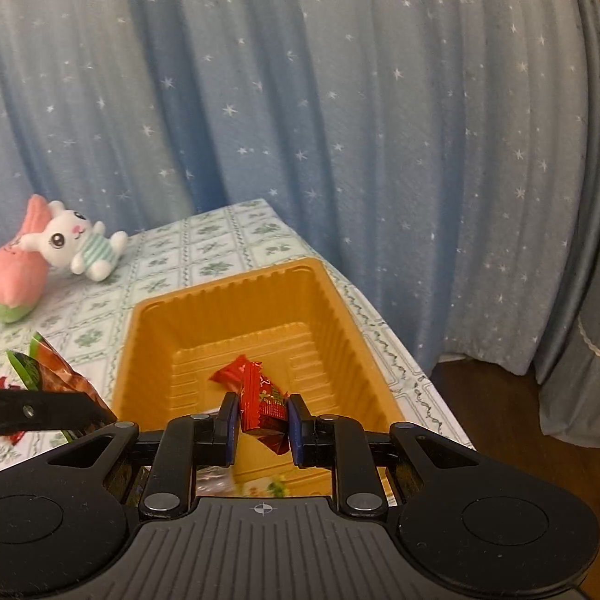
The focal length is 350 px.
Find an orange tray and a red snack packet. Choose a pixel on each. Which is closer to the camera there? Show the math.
Orange tray: pixel (285, 315), depth ≈ 39.2 cm
Red snack packet: pixel (229, 375), depth ≈ 31.9 cm
Compare the depths: 31.9 < 39.2
Answer: red snack packet
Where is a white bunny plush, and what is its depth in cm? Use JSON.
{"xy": [69, 240], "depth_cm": 53.5}
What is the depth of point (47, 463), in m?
0.063
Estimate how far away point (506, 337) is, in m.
1.027
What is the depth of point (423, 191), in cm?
70.9
